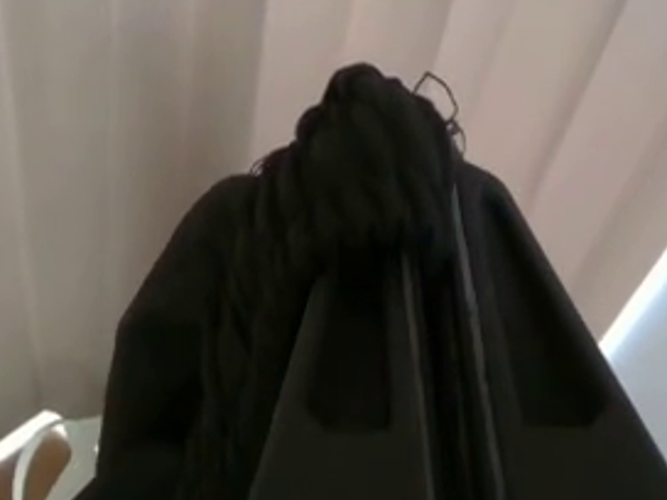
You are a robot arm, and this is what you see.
Camera distance of the point at (415, 47) (cm)?
The depth is 88.3 cm.

I'm trying to figure out if the point at (84, 388) or the point at (337, 50) is closer to the camera. Which?
Going with the point at (337, 50).

Which is closer to where the photo was taken from, the point at (118, 52) or the point at (145, 214)?
Should be the point at (118, 52).

How much farther than the point at (236, 60) is the point at (126, 256) from the camera (cm)?
Close to 22.1 cm.

If I drew a straight line from the point at (126, 256) to the point at (236, 60), how long would it be (cm)?
The distance is about 35.5 cm.

If you stretched a string from the point at (145, 214) straight to the point at (84, 388), how long would it be (cm)?
Around 44.3 cm.

Checking: how far is the point at (337, 50) from the point at (415, 47) (cm)?
Estimated: 8.9 cm.

